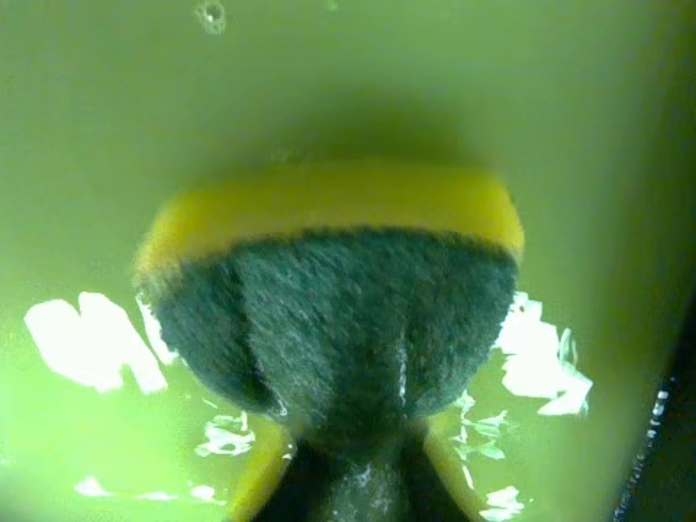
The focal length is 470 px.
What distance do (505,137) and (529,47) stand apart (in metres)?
0.014

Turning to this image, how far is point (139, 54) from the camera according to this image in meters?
0.079

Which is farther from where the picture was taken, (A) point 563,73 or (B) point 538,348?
(B) point 538,348

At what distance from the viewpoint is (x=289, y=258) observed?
73mm

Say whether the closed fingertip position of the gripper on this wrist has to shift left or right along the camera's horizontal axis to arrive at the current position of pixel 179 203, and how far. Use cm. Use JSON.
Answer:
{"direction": "left", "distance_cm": 3.4}

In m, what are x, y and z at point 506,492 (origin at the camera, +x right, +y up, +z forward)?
(0.037, -0.054, 0.108)

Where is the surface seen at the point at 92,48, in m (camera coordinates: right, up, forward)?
(-0.042, 0.035, 0.079)

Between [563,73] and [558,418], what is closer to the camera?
[563,73]

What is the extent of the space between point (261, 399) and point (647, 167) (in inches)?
3.11

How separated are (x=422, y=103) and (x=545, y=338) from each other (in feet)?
0.172

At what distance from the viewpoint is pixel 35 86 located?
8.3 cm

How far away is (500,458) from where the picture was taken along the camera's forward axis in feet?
0.345

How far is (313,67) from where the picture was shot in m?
0.077

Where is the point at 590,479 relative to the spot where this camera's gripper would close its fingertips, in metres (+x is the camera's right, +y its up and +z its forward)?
(0.053, -0.016, 0.009)

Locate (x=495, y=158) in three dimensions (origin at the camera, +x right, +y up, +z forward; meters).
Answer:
(0.026, 0.018, 0.081)

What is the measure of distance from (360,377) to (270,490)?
0.023m

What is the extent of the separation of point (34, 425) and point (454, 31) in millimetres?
129

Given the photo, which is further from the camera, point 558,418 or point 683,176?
point 558,418

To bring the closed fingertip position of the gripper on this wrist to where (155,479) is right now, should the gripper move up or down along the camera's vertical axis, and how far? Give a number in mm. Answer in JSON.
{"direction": "down", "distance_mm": 22}

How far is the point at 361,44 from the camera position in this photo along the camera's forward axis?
0.245 ft

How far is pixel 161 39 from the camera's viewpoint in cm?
7.7

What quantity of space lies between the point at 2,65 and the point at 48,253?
0.035m

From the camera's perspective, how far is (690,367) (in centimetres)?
8.5

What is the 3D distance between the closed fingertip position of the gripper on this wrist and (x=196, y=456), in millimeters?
47

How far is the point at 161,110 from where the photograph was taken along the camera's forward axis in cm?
8.3
